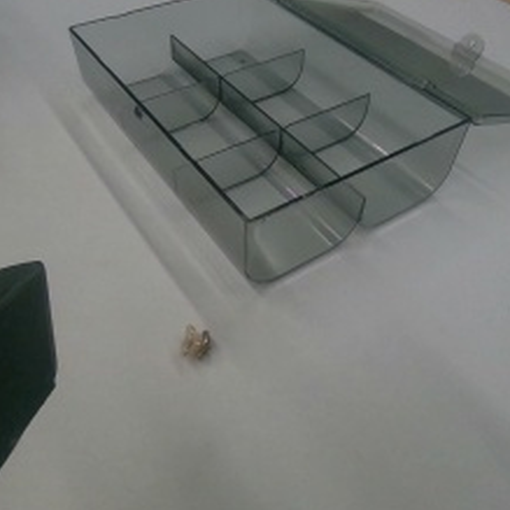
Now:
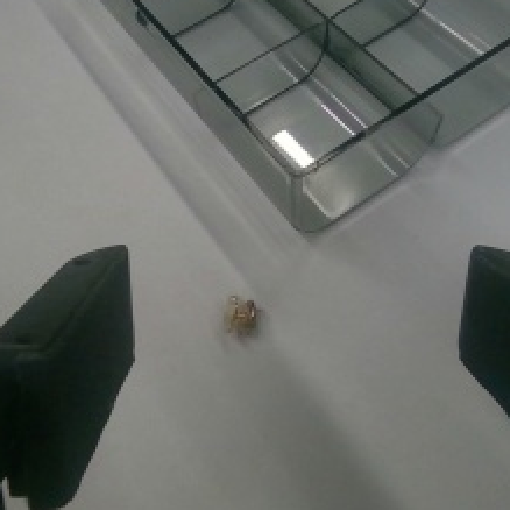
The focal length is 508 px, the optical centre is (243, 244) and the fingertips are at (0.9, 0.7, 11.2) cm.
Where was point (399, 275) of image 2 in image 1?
[332, 321]
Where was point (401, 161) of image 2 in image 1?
[334, 233]
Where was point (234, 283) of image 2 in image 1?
[191, 319]
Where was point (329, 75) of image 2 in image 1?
[283, 172]
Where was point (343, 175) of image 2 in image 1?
[288, 235]
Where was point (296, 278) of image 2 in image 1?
[245, 319]
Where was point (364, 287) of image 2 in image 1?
[302, 329]
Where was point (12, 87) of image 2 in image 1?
[19, 162]
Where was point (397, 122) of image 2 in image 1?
[325, 194]
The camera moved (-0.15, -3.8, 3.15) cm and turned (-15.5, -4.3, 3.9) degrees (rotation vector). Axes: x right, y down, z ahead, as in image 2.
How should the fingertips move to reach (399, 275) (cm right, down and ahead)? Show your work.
In image 1: (332, 321)
Lens distortion: small
With the camera's turn undone = (332, 321) rotated by (15.5, 4.3, -3.9) degrees = (372, 175)
Disparity in y = 175 - 275 = -100 px
Pixels from centre = 175 - 244 = -69 px
Depth = (focal length * move down - pixels from centre * move ahead) / disparity = (508 * (-3.8) - (-69) * 3.15) / (-100) = (-1930.4 - (-217.35)) / (-100) = -1713.05 / (-100) = 17.1 cm
Right of the camera = (x - centre x) * depth / focal length = (399 - 243) * 17.1 / 508 = 5.3 cm
Down from the camera = (y - centre y) * depth / focal length = (275 - 244) * 17.1 / 508 = 1.0 cm
Offset = (right, down, depth) - fingertips = (5.3, 1.0, 17.1) - (0.9, 0.7, 11.2) = (4.4, 0.3, 5.9) cm
Between the fingers? no
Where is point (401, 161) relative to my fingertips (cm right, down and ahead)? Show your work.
In image 1: (334, 233)
Lens distortion: small
With the camera's turn undone = (334, 233) rotated by (15.5, 4.3, -3.9) degrees = (373, 82)
Disparity in y = 82 - 161 = -79 px
Pixels from centre = 82 - 244 = -162 px
Depth = (focal length * move down - pixels from centre * move ahead) / disparity = (508 * (-3.8) - (-162) * 3.15) / (-79) = (-1930.4 - (-510.3)) / (-79) = -1420.1 / (-79) = 18.0 cm
Right of the camera = (x - centre x) * depth / focal length = (401 - 243) * 18.0 / 508 = 5.6 cm
Down from the camera = (y - centre y) * depth / focal length = (161 - 244) * 18.0 / 508 = -2.9 cm
Offset = (right, down, depth) - fingertips = (5.6, -2.9, 18.0) - (0.9, 0.7, 11.2) = (4.7, -3.6, 6.8) cm
Between the fingers? no
